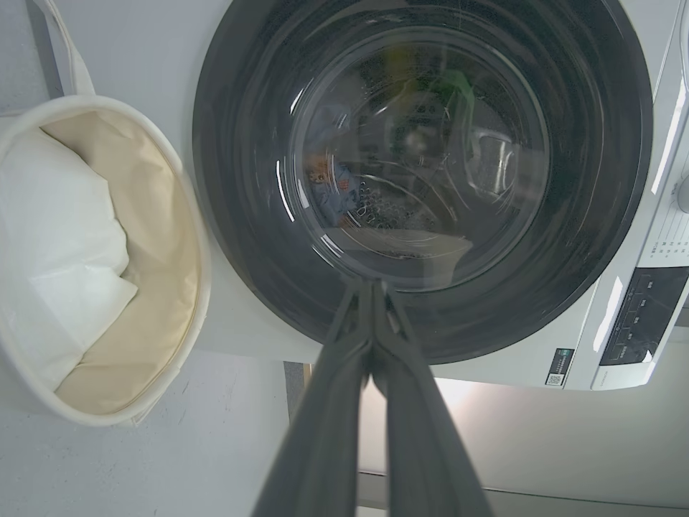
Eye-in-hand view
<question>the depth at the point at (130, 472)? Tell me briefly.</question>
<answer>Looks like 65.9 cm.</answer>
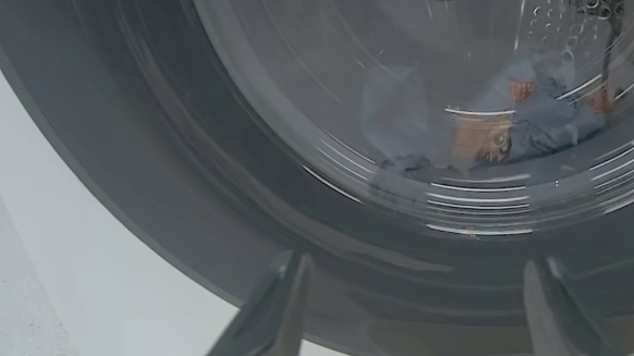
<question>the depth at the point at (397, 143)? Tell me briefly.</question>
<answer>Looks like 36.4 cm.</answer>
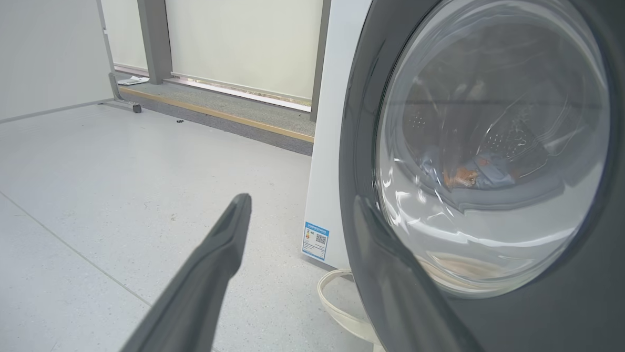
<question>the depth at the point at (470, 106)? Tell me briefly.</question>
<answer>Looks like 44.1 cm.</answer>
